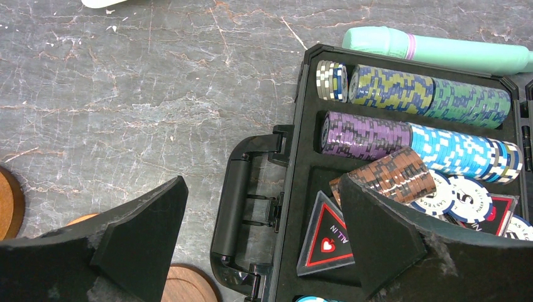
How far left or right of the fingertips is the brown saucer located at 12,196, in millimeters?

Seen from the wrist camera, the brown saucer located at 12,196 is offset from the fingertips by 242 mm to the left.

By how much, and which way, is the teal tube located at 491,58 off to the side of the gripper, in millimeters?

The arm's lateral step to align the jaws with the teal tube located at 491,58 is 248 mm to the right.

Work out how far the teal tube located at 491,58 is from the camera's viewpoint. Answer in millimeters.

The camera sees the teal tube located at 491,58 at a depth of 294 mm.

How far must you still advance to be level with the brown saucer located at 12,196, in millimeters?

Looking down the gripper's axis, the fingertips are behind the brown saucer located at 12,196 by 49 mm.

